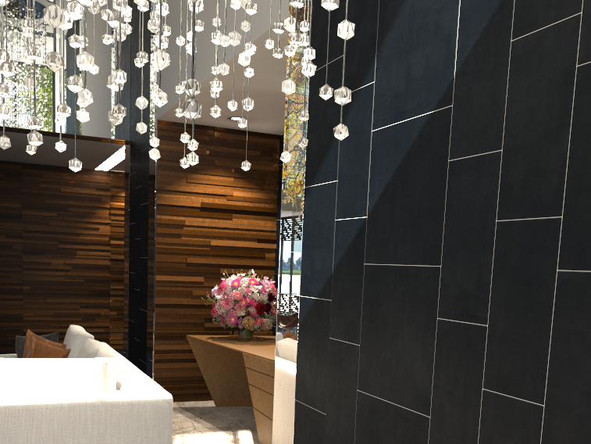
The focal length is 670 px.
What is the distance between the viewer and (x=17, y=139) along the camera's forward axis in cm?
833

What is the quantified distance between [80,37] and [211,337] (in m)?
4.45

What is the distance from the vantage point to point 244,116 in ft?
21.5

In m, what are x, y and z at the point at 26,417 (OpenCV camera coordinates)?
(-1.44, 1.03, 3.46)

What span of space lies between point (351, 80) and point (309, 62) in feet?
3.98

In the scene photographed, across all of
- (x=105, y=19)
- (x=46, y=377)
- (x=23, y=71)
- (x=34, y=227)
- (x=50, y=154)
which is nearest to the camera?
(x=105, y=19)

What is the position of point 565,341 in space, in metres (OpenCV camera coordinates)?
(0.77, 0.33, 1.88)

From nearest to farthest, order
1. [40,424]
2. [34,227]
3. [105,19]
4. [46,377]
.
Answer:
[105,19], [40,424], [46,377], [34,227]

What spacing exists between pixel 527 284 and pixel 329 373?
136cm

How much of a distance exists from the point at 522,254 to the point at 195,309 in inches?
203

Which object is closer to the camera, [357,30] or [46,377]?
[357,30]

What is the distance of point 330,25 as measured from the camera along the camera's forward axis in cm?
343

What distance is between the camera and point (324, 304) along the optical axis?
3.28 meters

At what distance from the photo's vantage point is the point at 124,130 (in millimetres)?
8063

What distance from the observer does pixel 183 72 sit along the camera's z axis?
5955 mm

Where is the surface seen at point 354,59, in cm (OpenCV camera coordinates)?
(26, -70, 318)

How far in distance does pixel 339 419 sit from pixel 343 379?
0.64ft

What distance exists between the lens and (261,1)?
4322mm

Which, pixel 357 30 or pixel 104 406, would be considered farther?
pixel 104 406

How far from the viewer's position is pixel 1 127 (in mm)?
7624

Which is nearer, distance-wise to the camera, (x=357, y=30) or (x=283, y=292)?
(x=357, y=30)

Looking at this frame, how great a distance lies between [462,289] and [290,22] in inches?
41.0

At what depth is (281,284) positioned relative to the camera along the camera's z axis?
3.78m
